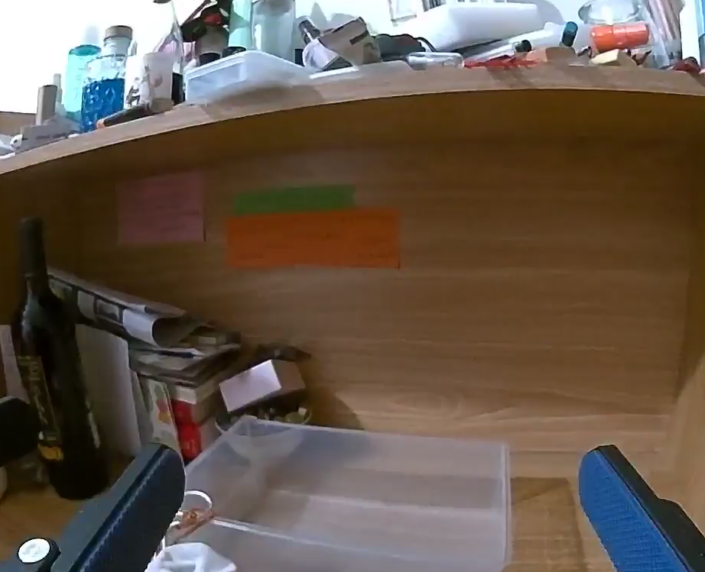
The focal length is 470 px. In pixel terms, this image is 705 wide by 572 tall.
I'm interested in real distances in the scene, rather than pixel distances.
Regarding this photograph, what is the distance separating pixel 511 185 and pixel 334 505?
360mm

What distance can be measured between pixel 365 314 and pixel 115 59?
371 mm

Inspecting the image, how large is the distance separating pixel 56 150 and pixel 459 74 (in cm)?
32.8

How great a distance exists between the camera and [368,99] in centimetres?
26.4

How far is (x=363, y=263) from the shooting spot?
0.507 metres

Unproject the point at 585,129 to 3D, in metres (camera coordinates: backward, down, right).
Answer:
(-0.361, -0.141, 0.200)

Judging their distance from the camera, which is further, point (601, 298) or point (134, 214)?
point (134, 214)

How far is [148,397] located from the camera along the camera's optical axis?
483 mm

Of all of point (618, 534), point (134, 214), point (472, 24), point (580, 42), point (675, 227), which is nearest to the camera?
point (618, 534)

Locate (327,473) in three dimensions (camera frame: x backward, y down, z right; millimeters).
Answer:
(-433, 181, -26)

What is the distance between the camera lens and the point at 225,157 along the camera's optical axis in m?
0.499

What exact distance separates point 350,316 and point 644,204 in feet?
1.109

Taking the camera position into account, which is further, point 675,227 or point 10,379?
point 10,379

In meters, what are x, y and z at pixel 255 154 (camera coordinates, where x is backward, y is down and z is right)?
(-0.504, -0.146, -0.109)

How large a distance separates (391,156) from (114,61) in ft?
0.968

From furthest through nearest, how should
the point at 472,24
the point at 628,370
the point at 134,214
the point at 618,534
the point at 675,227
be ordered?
the point at 134,214 > the point at 628,370 > the point at 675,227 > the point at 472,24 > the point at 618,534

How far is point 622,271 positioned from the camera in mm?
426

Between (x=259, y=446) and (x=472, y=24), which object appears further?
(x=259, y=446)

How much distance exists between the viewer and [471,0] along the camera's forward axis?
393 millimetres

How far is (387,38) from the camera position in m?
0.276

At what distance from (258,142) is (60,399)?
0.316 m

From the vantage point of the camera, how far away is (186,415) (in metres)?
0.477

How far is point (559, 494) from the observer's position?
15.79 inches
